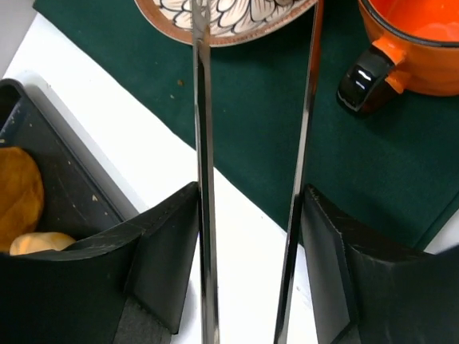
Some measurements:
To look directly at the dark green cloth seen at (400, 168), should a person sharing the camera's viewpoint turn left or right? Right
If the gripper visits the orange cup seen at (437, 65) and then comes home, is the outward part of the trip rightward as seen from the wrist camera? Yes
